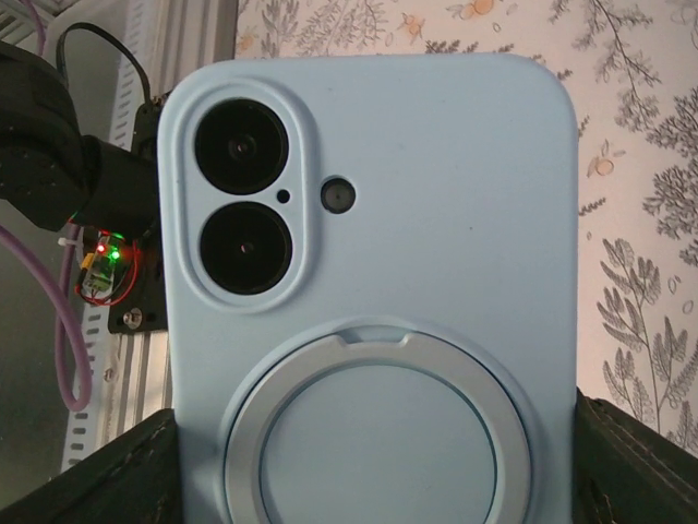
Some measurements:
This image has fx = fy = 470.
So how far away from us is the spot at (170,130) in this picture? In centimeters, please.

8.3

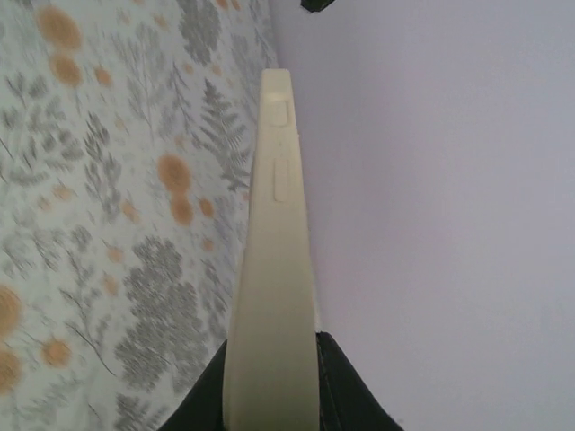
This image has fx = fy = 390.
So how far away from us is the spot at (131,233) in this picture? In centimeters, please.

36.0

